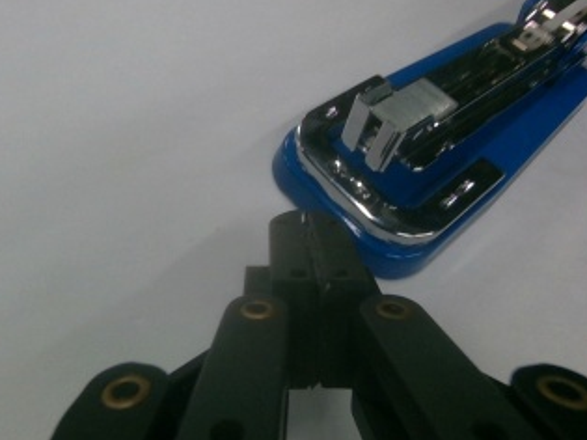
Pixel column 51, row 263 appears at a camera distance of 10 cm.
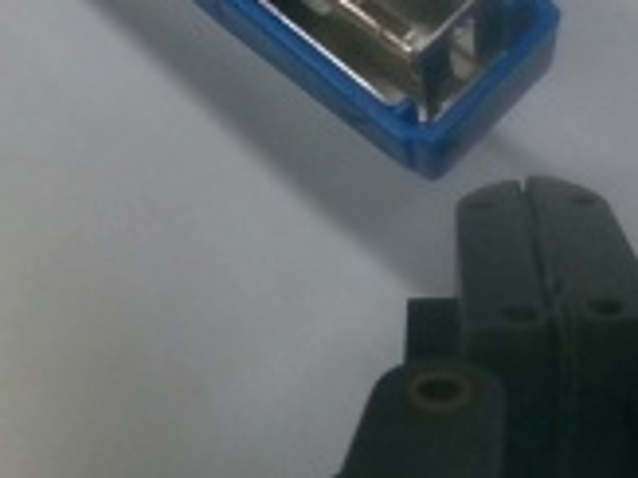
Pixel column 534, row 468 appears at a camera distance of 8 cm.
